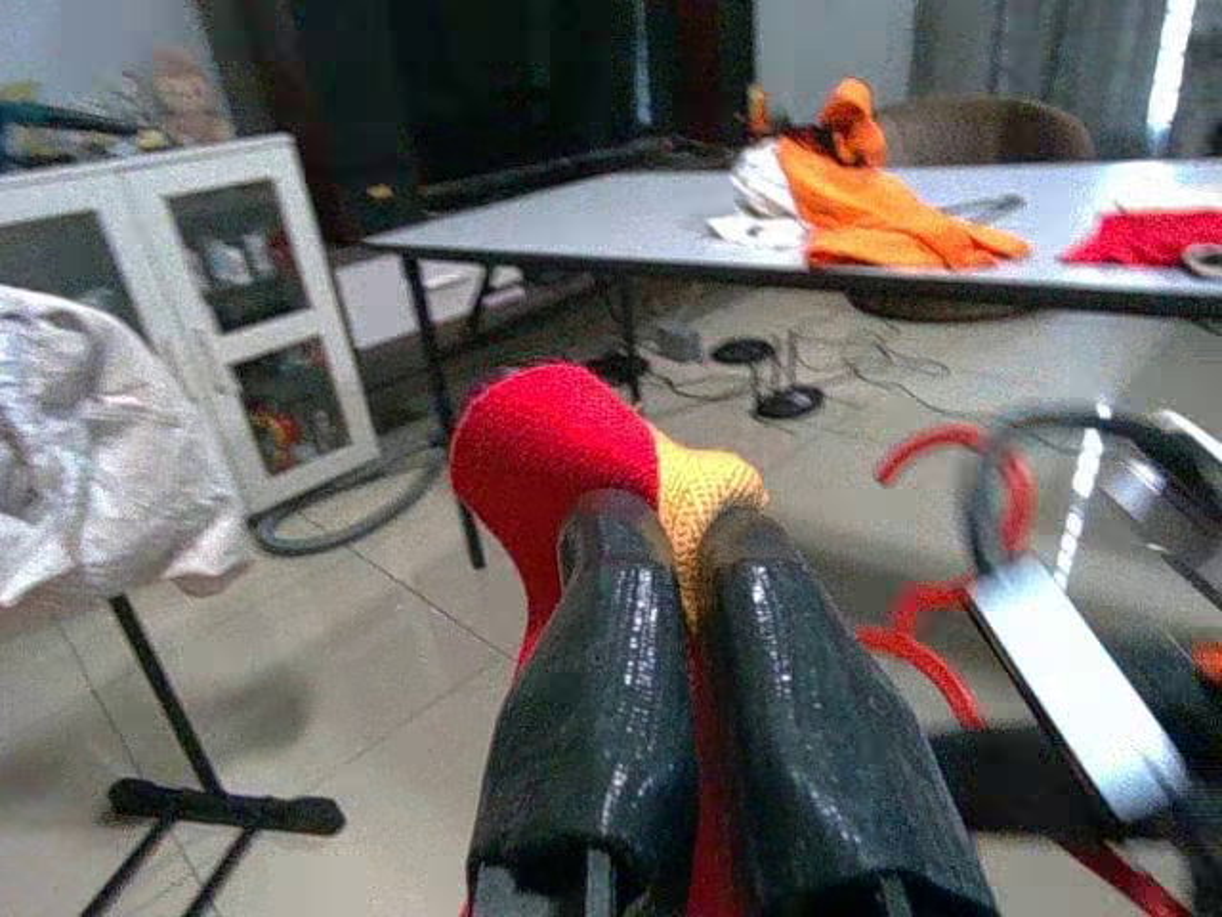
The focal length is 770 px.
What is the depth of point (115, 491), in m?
0.760
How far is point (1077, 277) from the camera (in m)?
0.682
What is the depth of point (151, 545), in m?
0.783
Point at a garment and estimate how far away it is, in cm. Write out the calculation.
Position in the image: (121, 501)
Endpoints: (126, 327), (126, 589)
Span in pixels = 589 - 327 = 262 px
Actual span ≈ 27.2 cm
Depth = focal length · actual span / span in pixels = 770 · 27.2 / 262 = 79.9 cm
